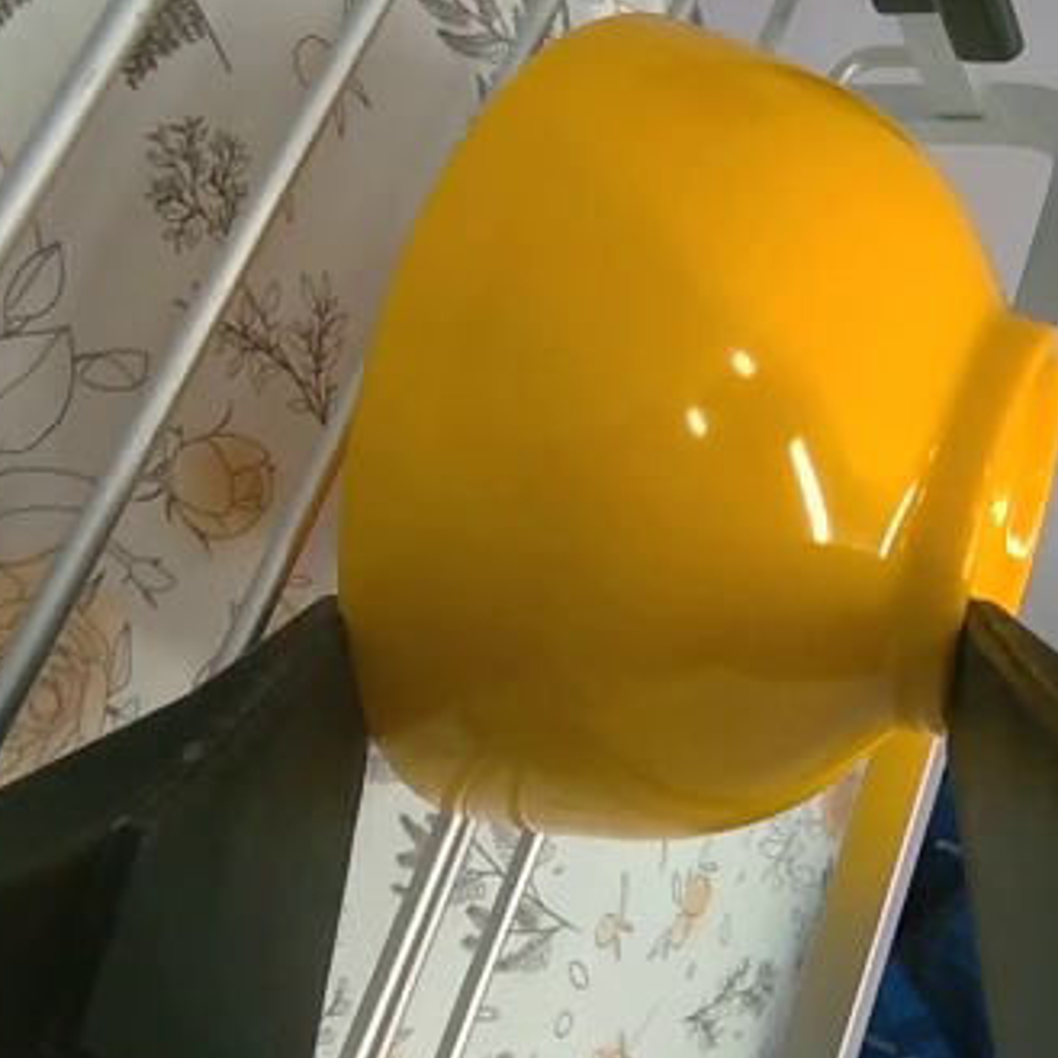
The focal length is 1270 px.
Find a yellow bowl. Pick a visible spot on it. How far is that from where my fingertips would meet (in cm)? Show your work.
Where the fingertips would meet: pixel (661, 627), depth: about 14.9 cm
Yellow bowl: pixel (673, 419), depth: about 11.9 cm
Ahead = object depth - fingertip depth = 11.9 - 14.9 = -3.0 cm
Right of the fingertips: about 0.1 cm
Down from the fingertips: about -2.3 cm
Distance = sqrt(ahead^2 + right^2 + down^2) = sqrt((-3.0)^2 + 0.1^2 + (-2.3)^2) = 3.8 cm
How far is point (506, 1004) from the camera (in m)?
0.270
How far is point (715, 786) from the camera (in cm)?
13.3
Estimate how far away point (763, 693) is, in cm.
12.8
